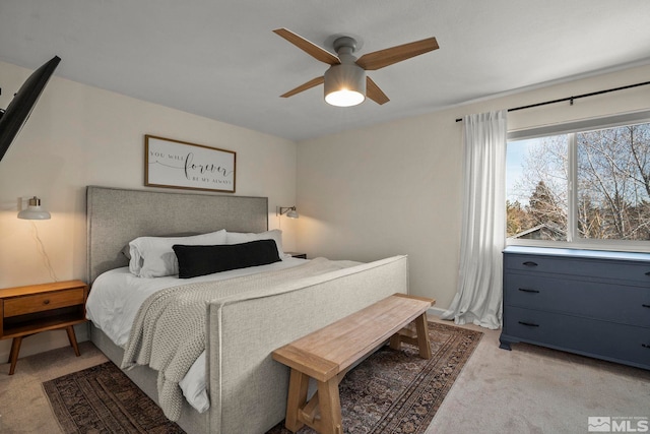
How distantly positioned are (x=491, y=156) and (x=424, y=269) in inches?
56.3

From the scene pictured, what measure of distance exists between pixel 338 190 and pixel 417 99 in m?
1.67

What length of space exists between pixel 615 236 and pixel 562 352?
1.15 m

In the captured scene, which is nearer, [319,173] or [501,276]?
[501,276]

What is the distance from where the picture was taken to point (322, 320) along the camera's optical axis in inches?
81.4

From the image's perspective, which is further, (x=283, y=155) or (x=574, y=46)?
(x=283, y=155)

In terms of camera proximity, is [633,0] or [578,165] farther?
[578,165]

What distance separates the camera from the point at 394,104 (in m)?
3.42

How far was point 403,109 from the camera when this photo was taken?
141 inches

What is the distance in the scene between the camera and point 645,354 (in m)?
2.29

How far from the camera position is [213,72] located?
107 inches

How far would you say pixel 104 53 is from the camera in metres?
2.41

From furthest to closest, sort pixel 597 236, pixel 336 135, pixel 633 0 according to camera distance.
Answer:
pixel 336 135, pixel 597 236, pixel 633 0

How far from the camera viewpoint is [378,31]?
2121mm

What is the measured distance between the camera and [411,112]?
12.1 ft

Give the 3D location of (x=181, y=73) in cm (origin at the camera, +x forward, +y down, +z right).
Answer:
(273, -122, -122)

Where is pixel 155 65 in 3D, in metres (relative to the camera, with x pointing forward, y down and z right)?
(2.59, -1.22, -1.36)

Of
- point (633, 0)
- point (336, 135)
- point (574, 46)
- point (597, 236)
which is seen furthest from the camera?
point (336, 135)

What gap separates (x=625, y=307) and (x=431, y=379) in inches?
60.3

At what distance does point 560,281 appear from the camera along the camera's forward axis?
2598 millimetres

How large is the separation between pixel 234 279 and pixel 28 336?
178 centimetres

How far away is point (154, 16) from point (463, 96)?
9.02 ft

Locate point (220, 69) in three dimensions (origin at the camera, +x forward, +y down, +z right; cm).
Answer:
(266, -122, -86)
